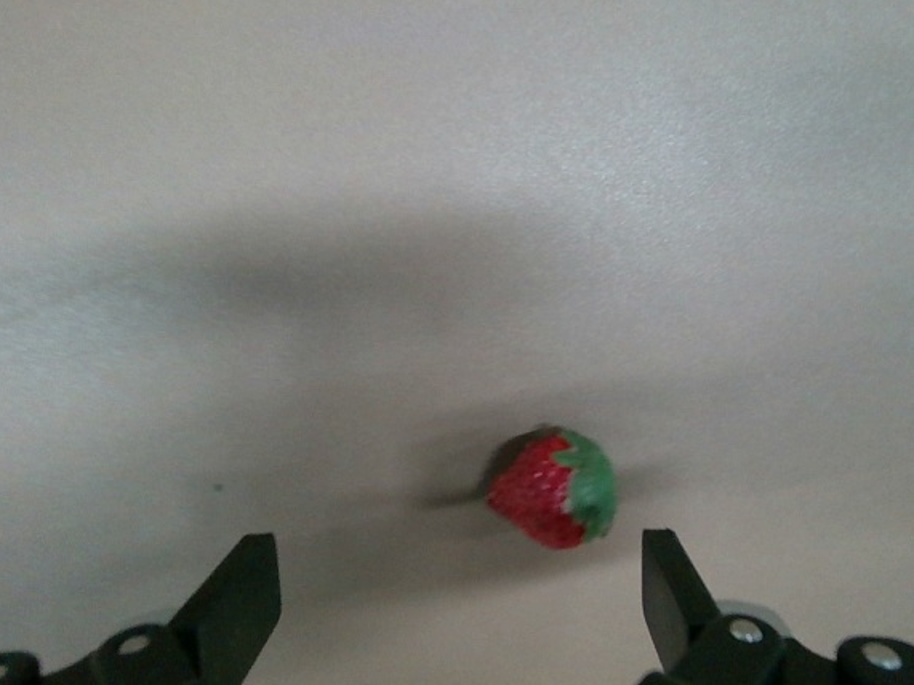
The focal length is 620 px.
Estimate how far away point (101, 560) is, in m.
0.188
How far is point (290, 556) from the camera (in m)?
0.191
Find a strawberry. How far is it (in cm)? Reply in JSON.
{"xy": [556, 490], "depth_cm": 17.4}
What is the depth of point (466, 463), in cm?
18.9
